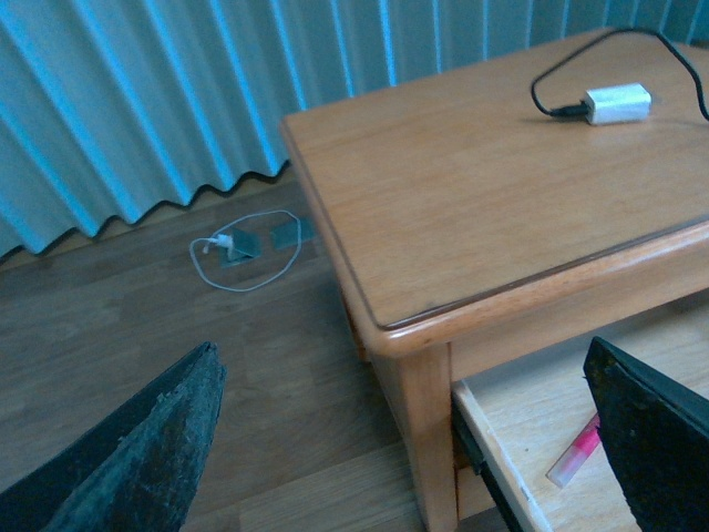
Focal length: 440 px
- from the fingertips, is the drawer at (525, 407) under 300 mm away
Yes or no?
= No.
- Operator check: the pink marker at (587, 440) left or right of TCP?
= right
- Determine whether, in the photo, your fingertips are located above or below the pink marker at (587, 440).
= Above.
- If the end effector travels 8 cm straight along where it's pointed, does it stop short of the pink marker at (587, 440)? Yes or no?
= Yes.
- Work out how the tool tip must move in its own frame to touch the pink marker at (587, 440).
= 201 mm right, 263 mm down and 188 mm forward.
